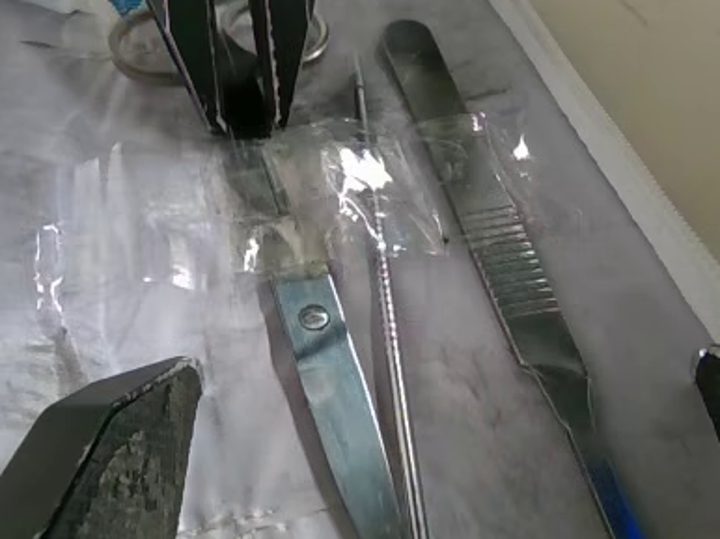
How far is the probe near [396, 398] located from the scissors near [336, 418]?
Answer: My estimate is 0.9 centimeters.
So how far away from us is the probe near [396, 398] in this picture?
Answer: The camera is 10.2 centimeters from the probe near [396, 398].
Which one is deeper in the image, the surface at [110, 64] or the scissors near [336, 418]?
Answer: The surface at [110, 64] is farther.
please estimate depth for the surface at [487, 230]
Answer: Maybe 12.2 centimeters.
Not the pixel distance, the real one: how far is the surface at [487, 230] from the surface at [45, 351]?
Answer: They're about 7.0 centimeters apart.
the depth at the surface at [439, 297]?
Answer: The camera is 11.3 centimeters from the surface at [439, 297].
